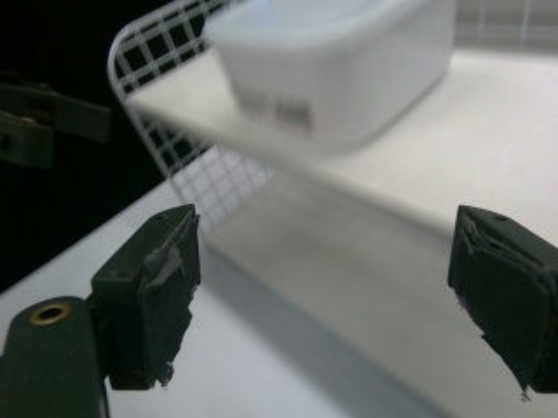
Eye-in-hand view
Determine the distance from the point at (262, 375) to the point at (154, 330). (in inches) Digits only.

11.7

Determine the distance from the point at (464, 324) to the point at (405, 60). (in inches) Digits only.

8.5

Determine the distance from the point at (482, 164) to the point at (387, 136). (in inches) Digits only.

2.3

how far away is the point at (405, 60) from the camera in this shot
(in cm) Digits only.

22.8

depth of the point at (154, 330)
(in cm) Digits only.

7.3

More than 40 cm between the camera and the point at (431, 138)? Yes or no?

no

